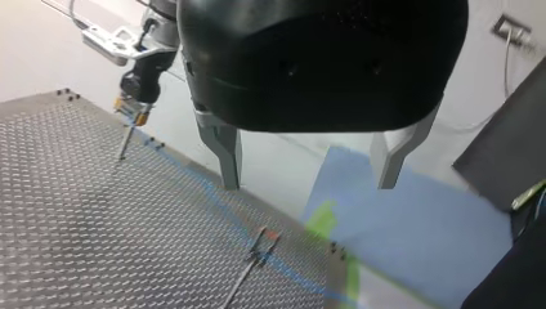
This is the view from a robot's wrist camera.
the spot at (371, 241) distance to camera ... 1.17m
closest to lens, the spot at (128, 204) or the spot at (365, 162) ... the spot at (128, 204)
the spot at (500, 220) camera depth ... 1.30m
